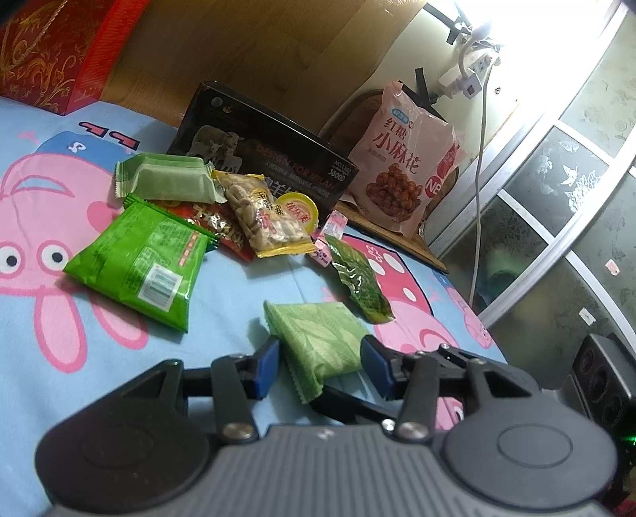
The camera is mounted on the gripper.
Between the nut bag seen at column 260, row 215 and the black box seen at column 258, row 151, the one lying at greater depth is the black box.
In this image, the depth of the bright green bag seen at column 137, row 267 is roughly 0.122 m.
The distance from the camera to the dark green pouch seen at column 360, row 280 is 0.268 m.
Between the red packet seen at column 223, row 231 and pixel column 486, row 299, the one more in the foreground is the red packet seen at column 223, row 231.
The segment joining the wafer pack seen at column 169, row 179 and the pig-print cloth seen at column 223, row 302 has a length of 0.099 m.
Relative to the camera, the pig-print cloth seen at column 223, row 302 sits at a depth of 0.169 m.
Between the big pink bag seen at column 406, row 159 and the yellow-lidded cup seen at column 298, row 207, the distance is 0.298 m.
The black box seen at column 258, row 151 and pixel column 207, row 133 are 0.057 m apart.
